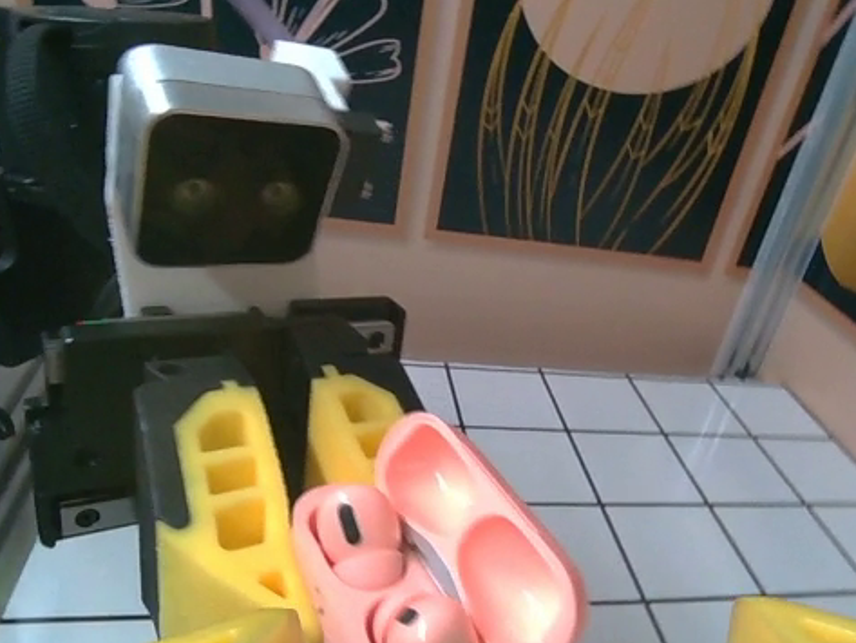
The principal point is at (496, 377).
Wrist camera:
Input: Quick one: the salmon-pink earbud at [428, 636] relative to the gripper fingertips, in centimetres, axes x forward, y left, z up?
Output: (1.9, 1.3, -0.6)
